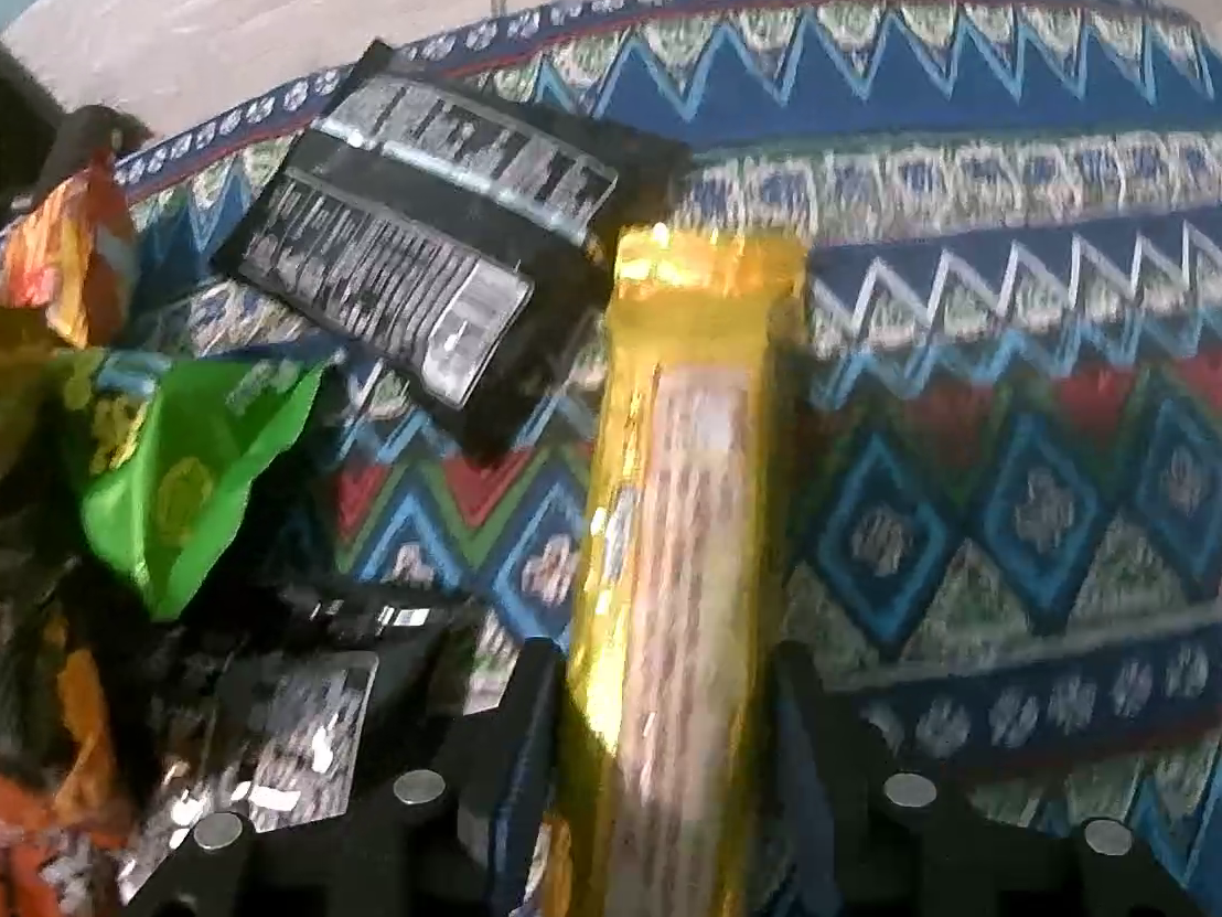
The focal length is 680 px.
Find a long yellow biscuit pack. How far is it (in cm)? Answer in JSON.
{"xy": [683, 552], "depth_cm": 10.5}
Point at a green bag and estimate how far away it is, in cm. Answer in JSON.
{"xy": [186, 464], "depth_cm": 13.3}
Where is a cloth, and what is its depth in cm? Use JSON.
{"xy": [1135, 441], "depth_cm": 12.7}
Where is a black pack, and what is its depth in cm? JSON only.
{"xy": [440, 243], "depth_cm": 14.4}
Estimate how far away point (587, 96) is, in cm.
16.6
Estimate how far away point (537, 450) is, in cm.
15.6
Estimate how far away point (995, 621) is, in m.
0.126
